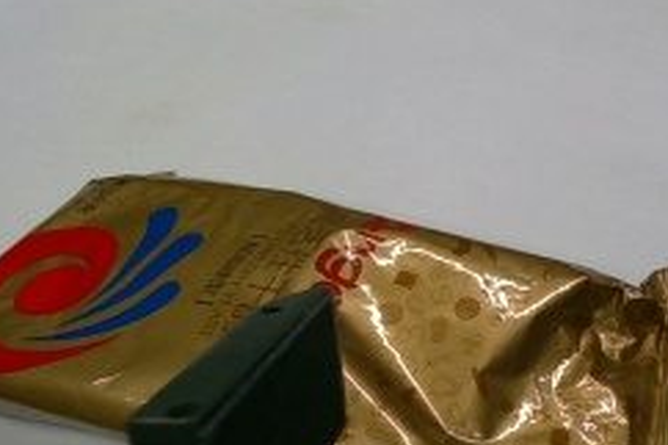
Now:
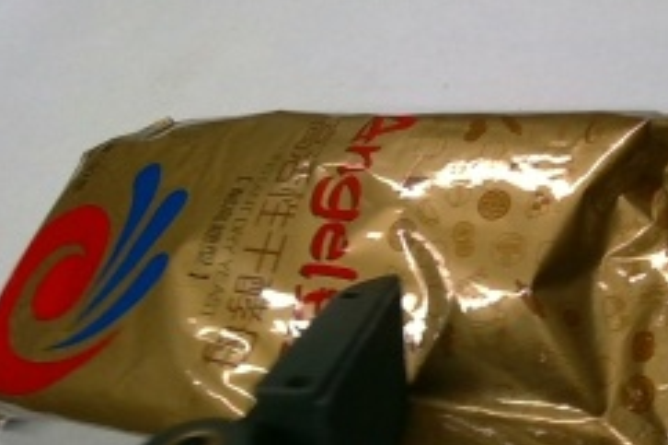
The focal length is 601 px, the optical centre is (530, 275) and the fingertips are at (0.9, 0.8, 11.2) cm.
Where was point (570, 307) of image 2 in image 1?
[508, 397]
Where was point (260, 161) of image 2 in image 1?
[276, 226]
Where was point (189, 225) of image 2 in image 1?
[202, 262]
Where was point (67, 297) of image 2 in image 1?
[61, 299]
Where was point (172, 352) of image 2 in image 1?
[167, 361]
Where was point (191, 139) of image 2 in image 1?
[209, 195]
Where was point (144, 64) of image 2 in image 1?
[124, 98]
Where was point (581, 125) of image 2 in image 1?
[541, 267]
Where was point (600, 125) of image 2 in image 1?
[555, 271]
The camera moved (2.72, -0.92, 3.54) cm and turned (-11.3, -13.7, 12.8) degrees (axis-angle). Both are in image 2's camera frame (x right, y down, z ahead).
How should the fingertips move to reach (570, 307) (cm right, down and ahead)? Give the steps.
In image 1: (508, 397)
Lens distortion: small
Without the rotation = (508, 397) rotated by (11.3, 13.7, -12.8) degrees = (666, 264)
Parallax in x = 666 − 570 = 96 px
Pixels from centre = 666 − 530 = 136 px
Depth = (focal length × move right − pixels from centre × move ahead) ÷ parallax = (601 × 2.72 − 136 × 3.54) ÷ 96 = (1634.72 − 481.44) ÷ 96 = 1153.28 ÷ 96 = 12.0 cm
Right of the camera = (x − centre x) × depth ÷ focal length = (570 − 530) × 12.0 ÷ 601 = 0.8 cm
Down from the camera = (y − centre y) × depth ÷ focal length = (307 − 275) × 12.0 ÷ 601 = 0.6 cm
Offset = (right, down, depth) − fingertips = (0.8, 0.6, 12.0) − (0.9, 0.8, 11.2) = (-0.1, -0.2, 0.8) cm
Between the fingers? maybe
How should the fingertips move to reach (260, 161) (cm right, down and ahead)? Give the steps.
In image 1: (276, 226)
Lens distortion: small
Without the rotation = (276, 226) rotated by (11.3, 13.7, -12.8) degrees = (410, 152)
Parallax in x = 410 − 260 = 150 px
Pixels from centre = 410 − 530 = -120 px
Depth = (focal length × move right − pixels from centre × move ahead) ÷ parallax = (601 × 2.72 − (-120) × 3.54) ÷ 150 = (1634.72 − (-424.8)) ÷ 150 = 2059.52 ÷ 150 = 13.7 cm
Right of the camera = (x − centre x) × depth ÷ focal length = (260 − 530) × 13.7 ÷ 601 = -6.2 cm
Down from the camera = (y − centre y) × depth ÷ focal length = (161 − 275) × 13.7 ÷ 601 = -2.6 cm
Offset = (right, down, depth) − fingertips = (-6.2, -2.6, 13.7) − (0.9, 0.8, 11.2) = (-7.1, -3.4, 2.5) cm
Between the fingers? no
